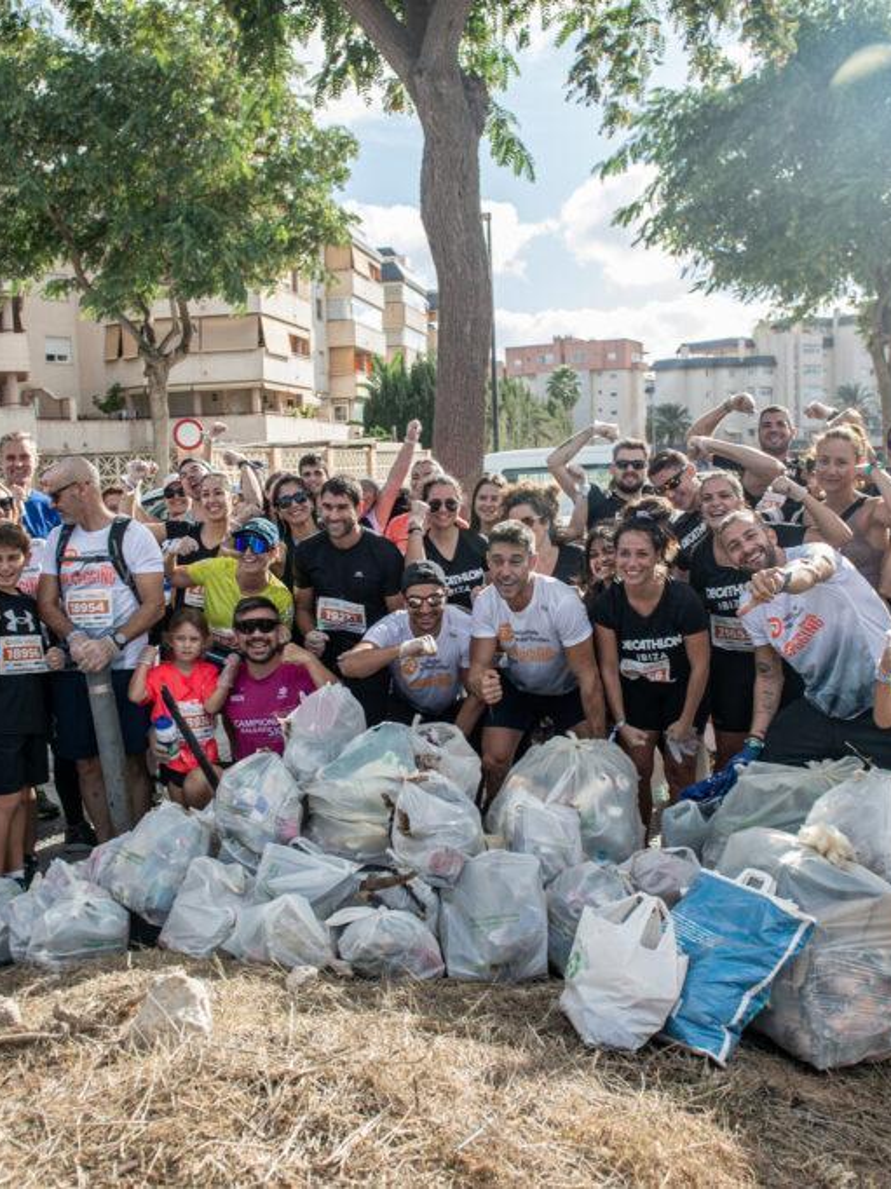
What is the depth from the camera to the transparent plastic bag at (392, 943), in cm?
402.0
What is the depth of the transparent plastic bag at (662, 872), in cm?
413.3
